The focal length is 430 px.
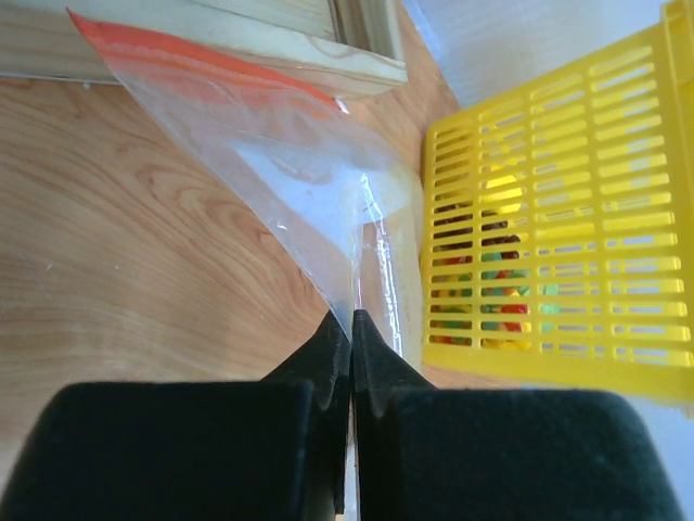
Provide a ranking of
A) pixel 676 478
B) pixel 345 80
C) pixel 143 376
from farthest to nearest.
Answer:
1. pixel 676 478
2. pixel 345 80
3. pixel 143 376

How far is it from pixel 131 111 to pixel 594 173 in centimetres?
32.2

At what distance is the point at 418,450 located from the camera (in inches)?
1.27

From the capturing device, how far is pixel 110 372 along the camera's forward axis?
174 millimetres

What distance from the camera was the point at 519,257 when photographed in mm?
366

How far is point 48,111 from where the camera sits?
164 mm

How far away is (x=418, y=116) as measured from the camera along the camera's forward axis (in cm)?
46.3

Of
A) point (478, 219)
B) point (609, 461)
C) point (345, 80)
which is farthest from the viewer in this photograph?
point (478, 219)

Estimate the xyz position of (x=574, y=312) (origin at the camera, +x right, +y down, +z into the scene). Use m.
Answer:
(0.164, 0.035, 0.313)

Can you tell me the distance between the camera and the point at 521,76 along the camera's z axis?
21.23 inches

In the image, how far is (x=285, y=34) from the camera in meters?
0.208

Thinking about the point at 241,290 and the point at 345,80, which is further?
the point at 345,80

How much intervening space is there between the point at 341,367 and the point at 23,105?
0.161 m

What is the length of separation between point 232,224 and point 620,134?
29.9 centimetres

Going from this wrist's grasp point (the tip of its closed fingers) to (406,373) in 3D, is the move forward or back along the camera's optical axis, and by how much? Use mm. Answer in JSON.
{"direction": "back", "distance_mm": 60}

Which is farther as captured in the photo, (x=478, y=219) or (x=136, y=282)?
(x=478, y=219)

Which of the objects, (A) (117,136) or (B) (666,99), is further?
(B) (666,99)

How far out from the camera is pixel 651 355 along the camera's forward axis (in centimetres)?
27.8

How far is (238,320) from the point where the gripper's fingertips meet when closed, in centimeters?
10.5

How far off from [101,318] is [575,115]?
37.1 centimetres

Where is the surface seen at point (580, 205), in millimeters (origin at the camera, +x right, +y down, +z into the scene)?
(179, -46, 331)

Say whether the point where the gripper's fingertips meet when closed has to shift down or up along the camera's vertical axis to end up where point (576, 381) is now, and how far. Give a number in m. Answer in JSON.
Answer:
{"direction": "down", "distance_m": 0.066}

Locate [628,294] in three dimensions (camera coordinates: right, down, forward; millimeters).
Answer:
(192, 21, 293)

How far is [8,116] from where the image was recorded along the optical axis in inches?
6.05

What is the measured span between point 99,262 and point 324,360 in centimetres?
13.0

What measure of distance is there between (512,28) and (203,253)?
46.1 centimetres

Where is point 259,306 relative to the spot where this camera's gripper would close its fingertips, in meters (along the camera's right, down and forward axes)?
(-0.054, 0.006, 0.098)
